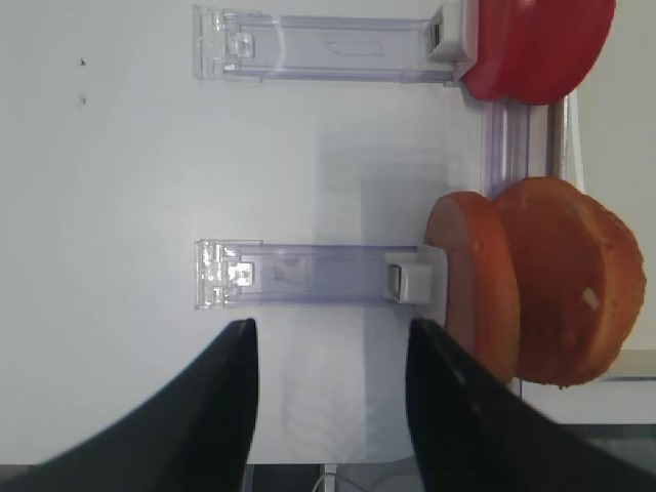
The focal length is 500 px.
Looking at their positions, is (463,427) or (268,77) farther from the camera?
(268,77)

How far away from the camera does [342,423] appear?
0.29 m

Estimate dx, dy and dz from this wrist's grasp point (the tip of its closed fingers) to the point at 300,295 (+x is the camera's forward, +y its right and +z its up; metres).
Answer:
(0.168, -0.017, -0.014)

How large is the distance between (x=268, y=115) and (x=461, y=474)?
23.5 cm

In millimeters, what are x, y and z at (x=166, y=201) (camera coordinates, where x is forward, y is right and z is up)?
(282, -91, 12)

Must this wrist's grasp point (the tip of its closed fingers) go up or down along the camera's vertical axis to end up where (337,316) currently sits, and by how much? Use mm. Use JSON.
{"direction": "down", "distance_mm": 26}

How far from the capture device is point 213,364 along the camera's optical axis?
0.09 m

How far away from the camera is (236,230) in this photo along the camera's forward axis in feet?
0.94

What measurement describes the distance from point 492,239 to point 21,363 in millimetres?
260

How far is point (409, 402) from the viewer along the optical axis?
115 mm

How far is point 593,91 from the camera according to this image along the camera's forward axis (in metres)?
0.30

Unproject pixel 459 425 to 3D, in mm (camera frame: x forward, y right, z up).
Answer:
(80, 21, -32)

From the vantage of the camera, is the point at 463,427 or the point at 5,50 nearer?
the point at 463,427

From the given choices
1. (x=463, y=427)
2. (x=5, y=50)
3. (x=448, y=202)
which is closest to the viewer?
(x=463, y=427)

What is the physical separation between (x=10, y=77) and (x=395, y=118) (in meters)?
0.21

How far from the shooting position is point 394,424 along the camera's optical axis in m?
0.30

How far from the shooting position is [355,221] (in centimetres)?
28.9

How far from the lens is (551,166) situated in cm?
29.4

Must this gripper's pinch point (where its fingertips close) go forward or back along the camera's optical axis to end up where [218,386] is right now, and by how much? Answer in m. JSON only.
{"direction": "back", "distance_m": 0.036}

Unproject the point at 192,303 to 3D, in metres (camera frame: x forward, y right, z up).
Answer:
(0.285, -0.078, -0.046)

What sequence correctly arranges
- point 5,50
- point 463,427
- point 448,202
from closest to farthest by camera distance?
point 463,427 < point 448,202 < point 5,50

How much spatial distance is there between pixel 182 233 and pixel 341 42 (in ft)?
0.46

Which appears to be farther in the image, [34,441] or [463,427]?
[34,441]

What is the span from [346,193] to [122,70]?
141 mm

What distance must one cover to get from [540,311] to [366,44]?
6.69 inches

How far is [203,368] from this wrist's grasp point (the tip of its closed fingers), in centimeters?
3.8

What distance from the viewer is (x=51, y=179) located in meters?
0.28
